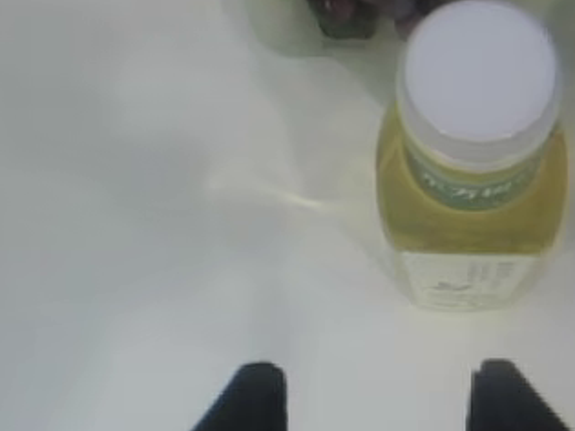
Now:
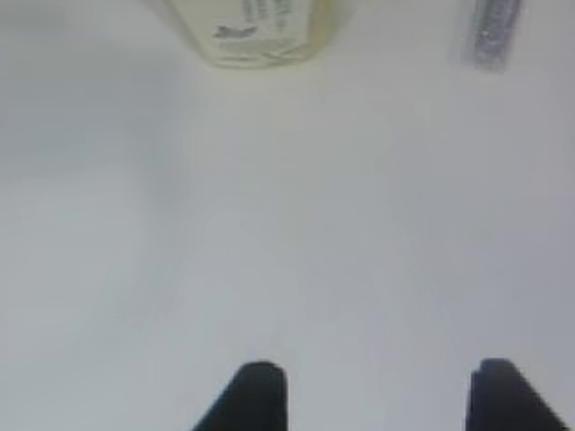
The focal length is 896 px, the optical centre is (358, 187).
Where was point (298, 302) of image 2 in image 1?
out of view
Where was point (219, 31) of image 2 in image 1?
[438, 285]
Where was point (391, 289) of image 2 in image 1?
out of view
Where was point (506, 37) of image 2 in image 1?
out of view
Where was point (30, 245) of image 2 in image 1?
out of view
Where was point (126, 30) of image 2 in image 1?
[345, 268]
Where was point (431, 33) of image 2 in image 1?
out of view
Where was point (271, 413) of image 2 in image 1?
on the gripper
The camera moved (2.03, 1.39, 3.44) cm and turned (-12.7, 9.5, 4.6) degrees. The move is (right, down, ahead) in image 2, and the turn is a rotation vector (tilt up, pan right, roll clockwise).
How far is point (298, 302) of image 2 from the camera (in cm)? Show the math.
In image 1: out of view, so can't triangulate
Depth by eye: about 37.1 cm
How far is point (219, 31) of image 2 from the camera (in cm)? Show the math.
In image 1: (438, 285)
Lens distortion: small
With the camera's turn undone = (438, 285) rotated by (12.7, -9.5, -4.6) degrees = (288, 85)
Disparity in x = 288 - 219 = 69 px
Pixels from centre = 288 - 358 = -70 px
Depth = (focal length * move right - pixels from centre * move ahead) / disparity = (896 * 2.03 - (-70) * 3.44) / 69 = (1818.88 - (-240.8)) / 69 = 2059.68 / 69 = 29.9 cm
